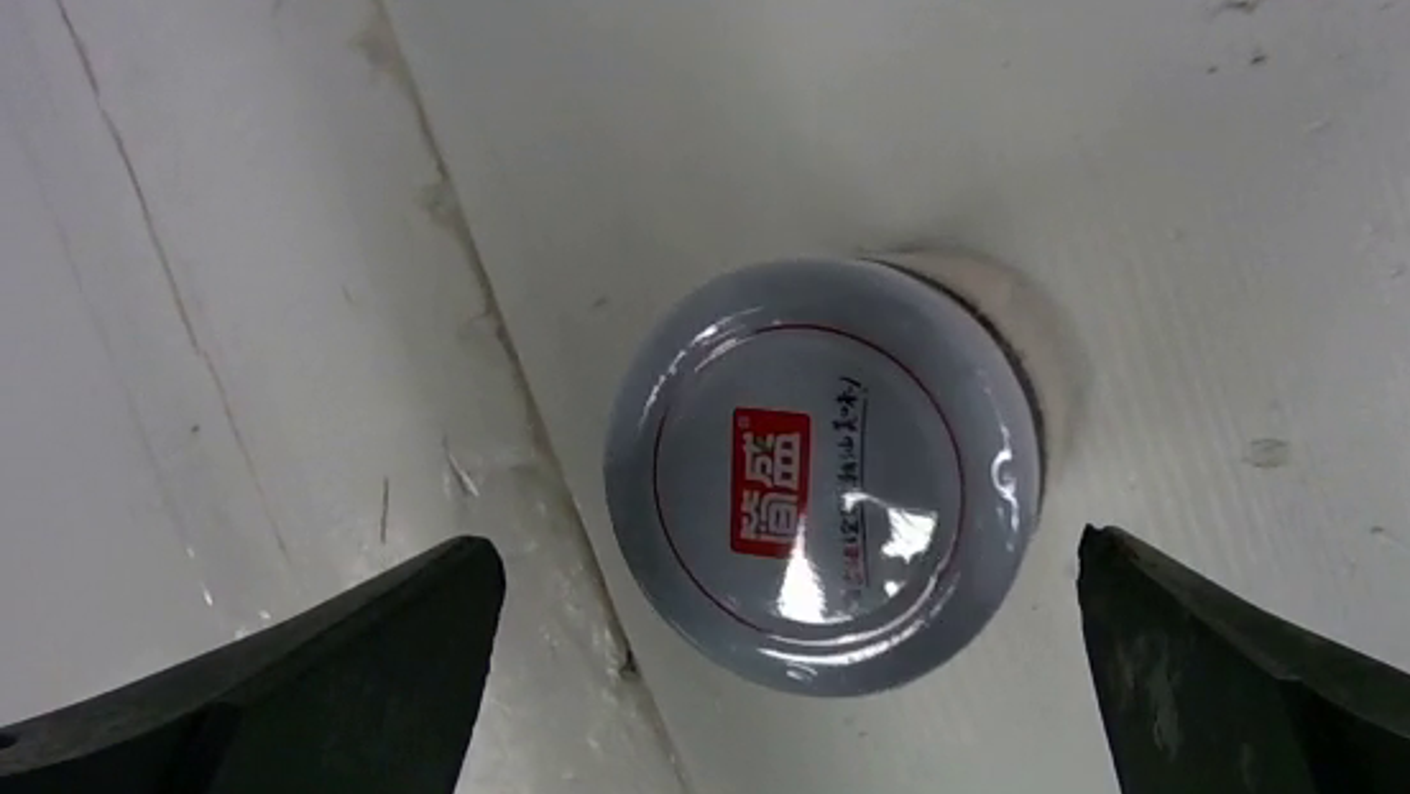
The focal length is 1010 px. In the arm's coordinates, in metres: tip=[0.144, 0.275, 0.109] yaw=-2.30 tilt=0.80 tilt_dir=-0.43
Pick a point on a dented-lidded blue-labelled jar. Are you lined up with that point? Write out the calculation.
Dented-lidded blue-labelled jar: pixel (826, 460)
Where the gripper would land if lowered straight down: (787, 554)
Error right in the image: about 0.010 m
Error up in the image: about 0.016 m
Image right, in the arm's axes = (cos(yaw), sin(yaw)) = (cos(-2.30), sin(-2.30)) = (-0.666, -0.746)
Image up, in the arm's axes = (-sin(yaw), cos(yaw)) = (0.746, -0.666)
Move = error right * image right + error up * image up = 0.010 * (-0.666, -0.746) + 0.016 * (0.746, -0.666) = (0.005, -0.018) m
New position = tip + move = (0.144, 0.275) + (0.005, -0.018) = (0.149, 0.257) m
Length of the move = sqrt(0.005^2 + (-0.018)^2) = 0.019 m
Lined up (within 0.02 m)? 0.019 < 0.02, so yes
